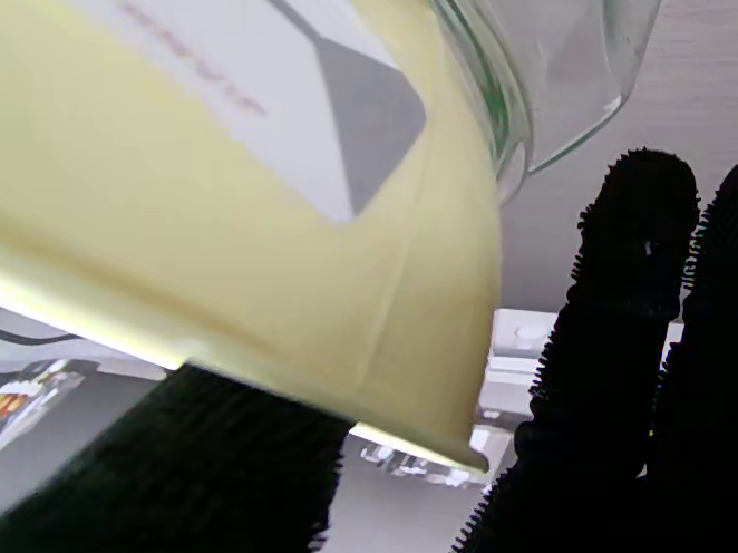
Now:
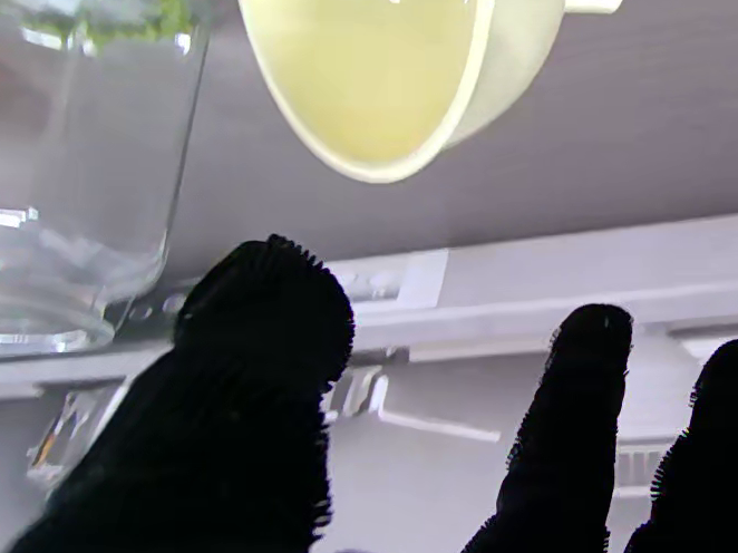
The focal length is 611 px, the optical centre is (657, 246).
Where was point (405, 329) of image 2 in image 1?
hidden
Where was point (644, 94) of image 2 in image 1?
out of view
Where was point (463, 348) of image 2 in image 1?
hidden
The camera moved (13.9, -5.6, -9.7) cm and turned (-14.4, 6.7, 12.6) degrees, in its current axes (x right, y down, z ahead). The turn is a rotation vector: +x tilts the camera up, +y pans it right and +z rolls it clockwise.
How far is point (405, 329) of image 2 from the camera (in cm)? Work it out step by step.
In image 1: hidden, so can't triangulate
Depth by eye ≈ 51.7 cm
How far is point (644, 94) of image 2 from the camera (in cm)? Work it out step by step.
In image 1: out of view, so can't triangulate
Depth by eye ≈ 33.5 cm
